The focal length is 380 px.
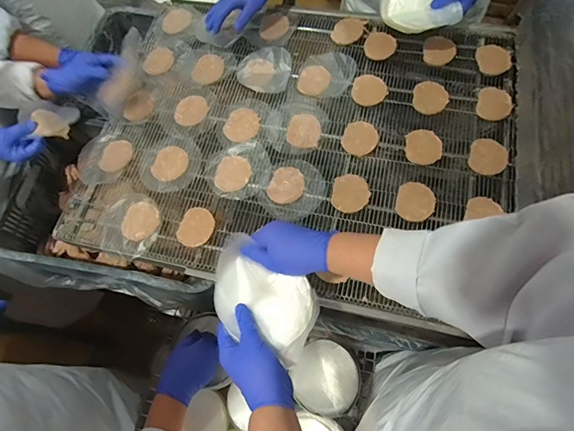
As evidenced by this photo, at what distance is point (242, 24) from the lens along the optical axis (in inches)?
30.64

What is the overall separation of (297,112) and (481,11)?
56.9 cm

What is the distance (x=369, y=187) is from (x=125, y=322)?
1194 millimetres

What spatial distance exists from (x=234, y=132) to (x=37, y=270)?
56.8 centimetres

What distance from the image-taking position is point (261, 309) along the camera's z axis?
19.52 inches

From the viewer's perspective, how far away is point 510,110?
67.9 cm

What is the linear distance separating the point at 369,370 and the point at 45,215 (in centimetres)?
86.1

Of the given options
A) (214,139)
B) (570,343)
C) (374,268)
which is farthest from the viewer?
(214,139)

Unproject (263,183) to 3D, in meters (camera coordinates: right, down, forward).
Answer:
(-0.043, -0.059, 0.692)

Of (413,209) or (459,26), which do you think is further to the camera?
(459,26)

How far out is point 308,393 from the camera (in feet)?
2.357

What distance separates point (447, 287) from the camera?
0.385m

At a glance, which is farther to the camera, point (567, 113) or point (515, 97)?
point (515, 97)

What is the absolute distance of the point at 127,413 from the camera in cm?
76.7

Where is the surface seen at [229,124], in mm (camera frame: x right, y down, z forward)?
(-113, -177, 736)

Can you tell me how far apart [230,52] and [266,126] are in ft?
0.665

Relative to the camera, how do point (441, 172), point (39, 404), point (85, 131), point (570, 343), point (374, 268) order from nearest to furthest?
point (570, 343) < point (374, 268) < point (39, 404) < point (441, 172) < point (85, 131)

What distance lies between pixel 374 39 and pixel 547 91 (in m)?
0.362

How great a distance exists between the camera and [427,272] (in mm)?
395

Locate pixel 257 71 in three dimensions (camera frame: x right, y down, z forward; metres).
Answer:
(-0.061, -0.298, 0.780)

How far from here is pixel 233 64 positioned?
2.600 feet

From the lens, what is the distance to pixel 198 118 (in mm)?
750

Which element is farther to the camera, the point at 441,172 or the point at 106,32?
the point at 106,32
